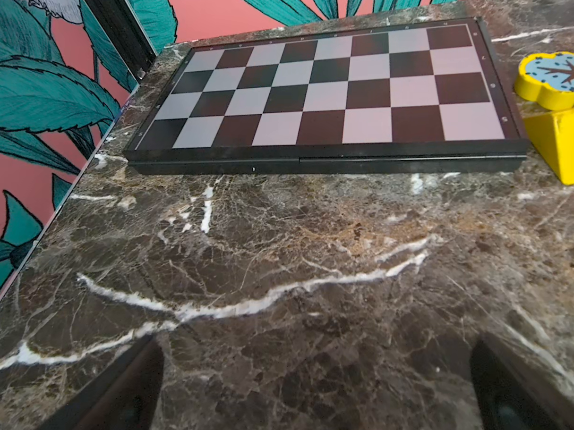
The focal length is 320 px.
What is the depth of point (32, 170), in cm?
30.3
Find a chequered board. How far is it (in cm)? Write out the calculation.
Position in the image: (396, 85)
Edge pixels: (167, 95), (486, 80)
Apparent size = sqrt((486 - 167)**2 + (95 - 80)**2) = 319 px
True size ~ 25.7 cm
Depth = focal length * true size / apparent size = 320 * 25.7 / 319 = 25.8 cm
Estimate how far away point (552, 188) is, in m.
0.19
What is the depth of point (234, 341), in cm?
17.0
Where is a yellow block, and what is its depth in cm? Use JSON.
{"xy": [569, 134], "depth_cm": 18.9}
